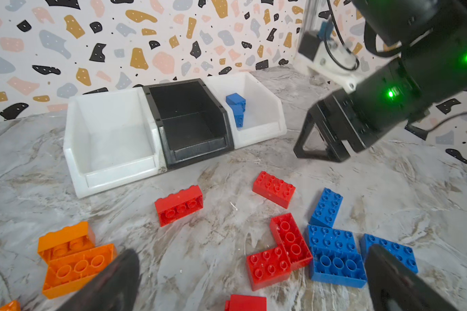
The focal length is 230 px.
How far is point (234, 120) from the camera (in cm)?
41.6
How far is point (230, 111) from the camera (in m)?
0.42
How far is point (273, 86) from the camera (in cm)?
69.1
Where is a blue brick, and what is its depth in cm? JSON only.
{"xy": [325, 213], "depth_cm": 34.9}
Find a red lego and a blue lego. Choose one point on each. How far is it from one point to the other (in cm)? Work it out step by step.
Red lego: pixel (181, 203), depth ≈ 32.2 cm
Blue lego: pixel (332, 239), depth ≈ 31.7 cm
Difference across the image ≈ 21.4 cm
Depth difference = 32.2 - 31.7 = 0.5 cm
Total distance = sqrt(difference across the image^2 + depth difference^2) = sqrt(21.4^2 + 0.5^2) = 21.4 cm
